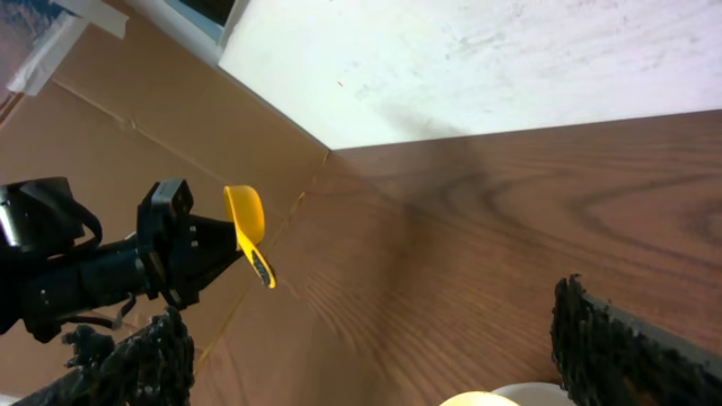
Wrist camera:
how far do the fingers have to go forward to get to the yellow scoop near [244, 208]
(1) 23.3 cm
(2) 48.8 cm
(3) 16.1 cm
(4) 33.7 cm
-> (1) 23.3 cm
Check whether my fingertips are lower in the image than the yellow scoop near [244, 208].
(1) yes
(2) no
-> (1) yes
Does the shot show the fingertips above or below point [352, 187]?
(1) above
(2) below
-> (2) below
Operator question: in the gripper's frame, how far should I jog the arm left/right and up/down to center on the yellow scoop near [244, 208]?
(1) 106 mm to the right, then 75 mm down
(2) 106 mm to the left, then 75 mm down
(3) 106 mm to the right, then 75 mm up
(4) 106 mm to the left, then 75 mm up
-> (2) 106 mm to the left, then 75 mm down
